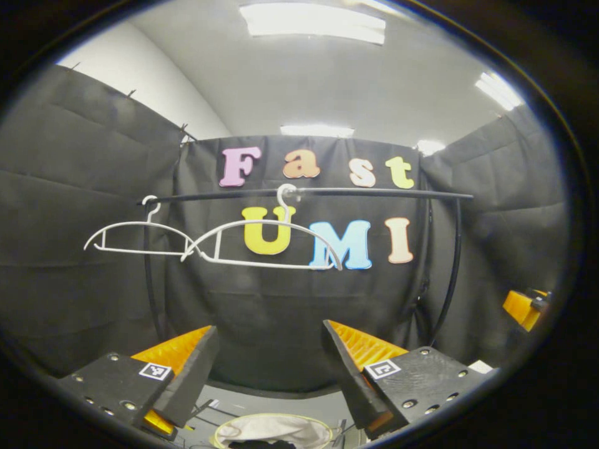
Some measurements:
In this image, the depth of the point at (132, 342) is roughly 62 cm.
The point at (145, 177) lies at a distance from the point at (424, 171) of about 176 cm.
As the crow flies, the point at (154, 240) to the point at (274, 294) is 83 cm.
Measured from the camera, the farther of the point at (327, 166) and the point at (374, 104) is the point at (374, 104).
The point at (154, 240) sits 99 cm from the camera.
